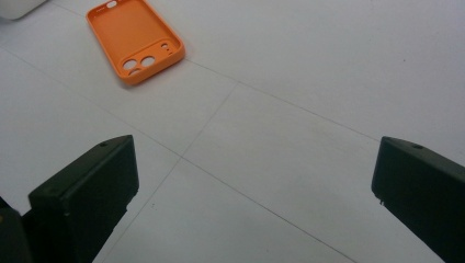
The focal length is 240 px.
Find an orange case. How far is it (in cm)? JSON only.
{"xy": [143, 46], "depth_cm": 27.2}
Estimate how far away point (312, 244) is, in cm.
16.1
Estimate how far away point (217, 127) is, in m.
0.214
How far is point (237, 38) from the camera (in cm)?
26.5
